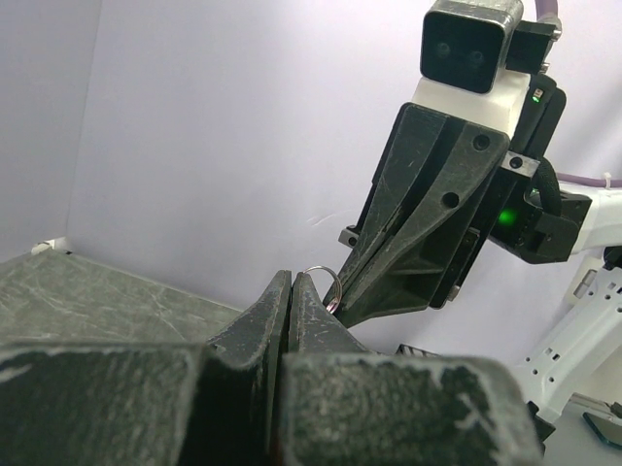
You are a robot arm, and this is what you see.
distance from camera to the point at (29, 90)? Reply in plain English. The point at (29, 90) sits 54.3 cm from the camera.
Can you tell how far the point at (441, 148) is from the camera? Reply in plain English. As far as I can tell, the point at (441, 148) is 19.2 cm from the camera.
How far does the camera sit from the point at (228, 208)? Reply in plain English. The camera is separated from the point at (228, 208) by 71.2 cm.
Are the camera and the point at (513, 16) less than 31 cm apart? Yes.
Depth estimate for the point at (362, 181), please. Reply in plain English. The depth at the point at (362, 181) is 68.7 cm.
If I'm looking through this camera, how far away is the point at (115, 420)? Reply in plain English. The point at (115, 420) has a depth from the camera of 3.1 cm.
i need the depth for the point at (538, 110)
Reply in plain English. The z-distance from the camera to the point at (538, 110) is 25.3 cm.
